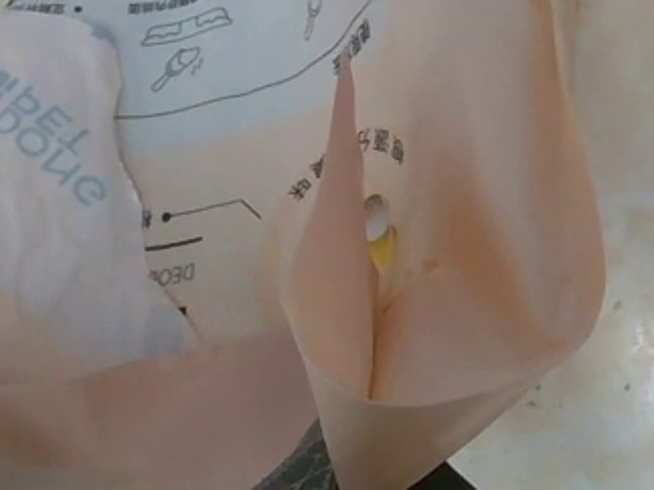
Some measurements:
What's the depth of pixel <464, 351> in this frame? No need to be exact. 13 centimetres
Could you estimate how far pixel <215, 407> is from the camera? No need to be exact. 17 centimetres
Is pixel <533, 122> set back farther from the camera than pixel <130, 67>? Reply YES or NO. NO
